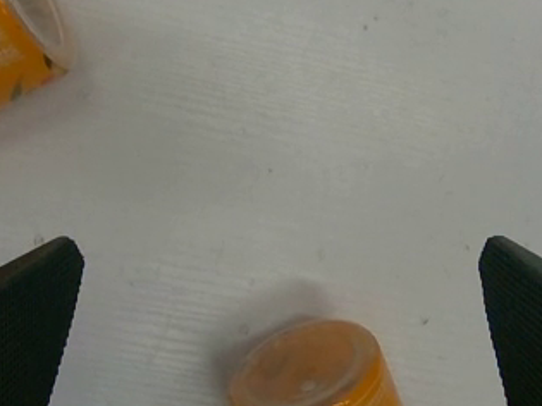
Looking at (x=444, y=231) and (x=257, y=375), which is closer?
(x=257, y=375)

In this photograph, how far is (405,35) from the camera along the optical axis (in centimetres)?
29.8

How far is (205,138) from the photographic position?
28.1cm

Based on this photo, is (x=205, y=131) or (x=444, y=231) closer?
(x=205, y=131)

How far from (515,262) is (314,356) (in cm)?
15.1

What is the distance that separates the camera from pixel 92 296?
0.905ft

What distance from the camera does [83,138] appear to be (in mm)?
270

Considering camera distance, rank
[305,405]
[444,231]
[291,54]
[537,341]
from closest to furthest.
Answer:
[537,341] → [305,405] → [291,54] → [444,231]

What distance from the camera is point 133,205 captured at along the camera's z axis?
0.909 ft

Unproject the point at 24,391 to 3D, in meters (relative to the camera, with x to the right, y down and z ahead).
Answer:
(-0.046, 0.035, 0.129)

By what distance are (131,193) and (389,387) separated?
0.127 metres

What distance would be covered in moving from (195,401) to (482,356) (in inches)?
5.40

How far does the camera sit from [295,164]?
11.46 inches

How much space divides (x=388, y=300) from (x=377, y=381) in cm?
6.7

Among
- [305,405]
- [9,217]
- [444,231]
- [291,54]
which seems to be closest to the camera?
[305,405]

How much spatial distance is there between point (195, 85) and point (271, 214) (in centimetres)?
6.3

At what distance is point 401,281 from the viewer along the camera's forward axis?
307 mm

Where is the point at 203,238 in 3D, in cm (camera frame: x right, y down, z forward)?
(-2.8, 1.5, 28.5)

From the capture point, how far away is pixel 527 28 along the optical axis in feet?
1.022

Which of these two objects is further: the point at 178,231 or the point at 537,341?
the point at 178,231

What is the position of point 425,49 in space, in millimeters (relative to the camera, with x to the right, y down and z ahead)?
(71, -70, 301)

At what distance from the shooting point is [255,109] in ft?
0.935
